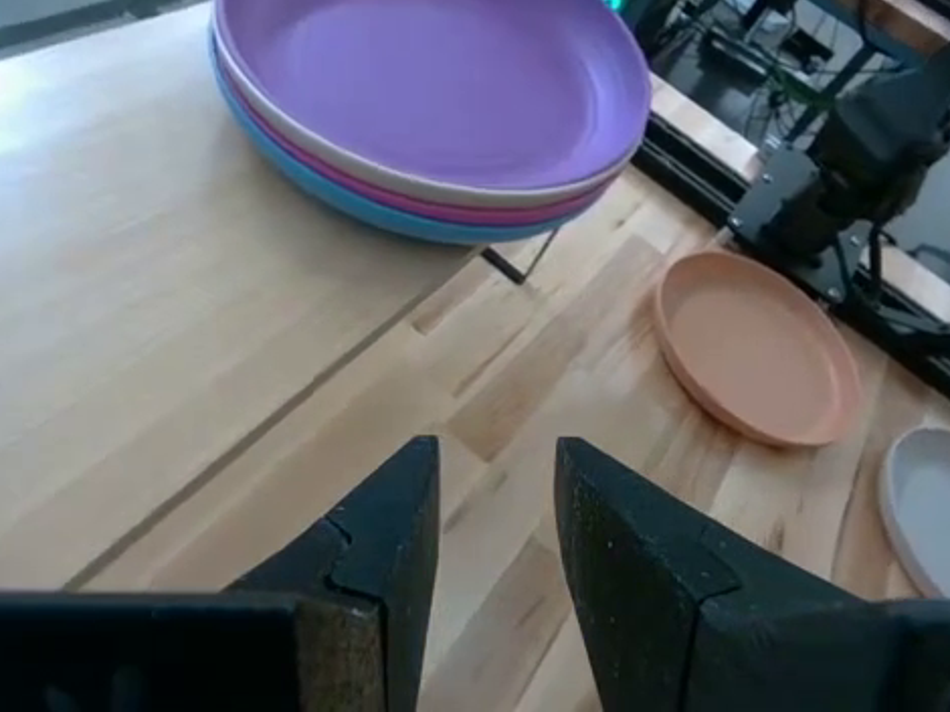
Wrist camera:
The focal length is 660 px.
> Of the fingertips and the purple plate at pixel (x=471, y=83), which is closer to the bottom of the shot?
the fingertips
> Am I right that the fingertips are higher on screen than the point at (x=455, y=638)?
yes
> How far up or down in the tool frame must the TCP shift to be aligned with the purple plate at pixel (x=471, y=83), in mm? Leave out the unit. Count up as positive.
70
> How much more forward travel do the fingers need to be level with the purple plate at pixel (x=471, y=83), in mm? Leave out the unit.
246
